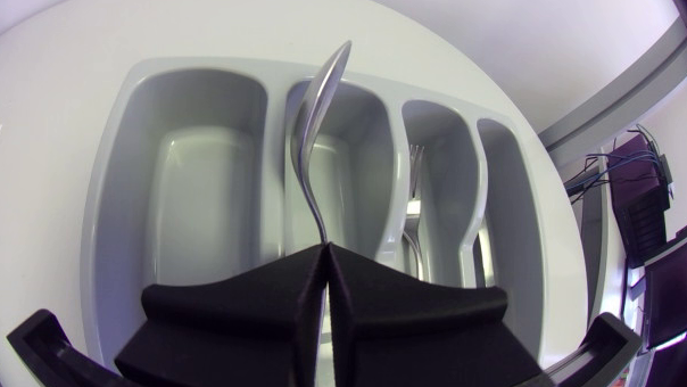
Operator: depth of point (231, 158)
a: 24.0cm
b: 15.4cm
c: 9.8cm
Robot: b
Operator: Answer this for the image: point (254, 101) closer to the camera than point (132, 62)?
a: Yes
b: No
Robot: a
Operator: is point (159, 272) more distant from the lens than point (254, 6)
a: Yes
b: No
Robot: b
